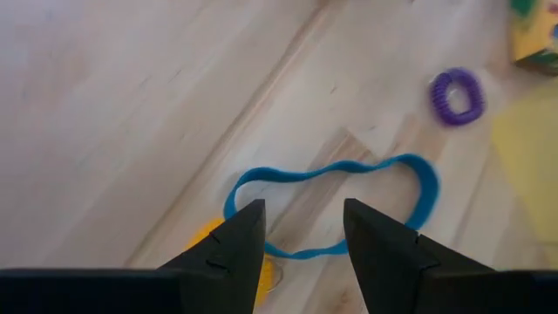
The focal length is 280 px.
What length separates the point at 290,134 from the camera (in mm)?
185

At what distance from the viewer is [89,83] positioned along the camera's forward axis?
0.488 feet

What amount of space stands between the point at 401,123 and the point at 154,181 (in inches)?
7.00

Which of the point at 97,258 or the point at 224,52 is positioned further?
the point at 224,52

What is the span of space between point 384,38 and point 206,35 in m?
0.136

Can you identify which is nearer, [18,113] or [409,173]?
[18,113]

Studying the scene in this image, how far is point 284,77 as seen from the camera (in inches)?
7.38

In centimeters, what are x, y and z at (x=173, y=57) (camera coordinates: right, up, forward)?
(-6.4, 6.0, 16.5)

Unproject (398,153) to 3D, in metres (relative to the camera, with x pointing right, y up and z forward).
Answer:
(0.088, 0.005, 0.212)

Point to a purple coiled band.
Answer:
[455, 94]

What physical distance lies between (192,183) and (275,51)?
100mm

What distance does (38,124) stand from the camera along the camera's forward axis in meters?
0.139

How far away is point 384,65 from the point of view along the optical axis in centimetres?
21.7

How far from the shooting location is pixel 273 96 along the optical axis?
0.602 feet

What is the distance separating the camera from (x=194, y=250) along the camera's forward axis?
6.5cm

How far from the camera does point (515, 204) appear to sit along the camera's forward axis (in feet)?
0.819

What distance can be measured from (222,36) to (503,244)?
0.917ft

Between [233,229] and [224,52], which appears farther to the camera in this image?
[224,52]
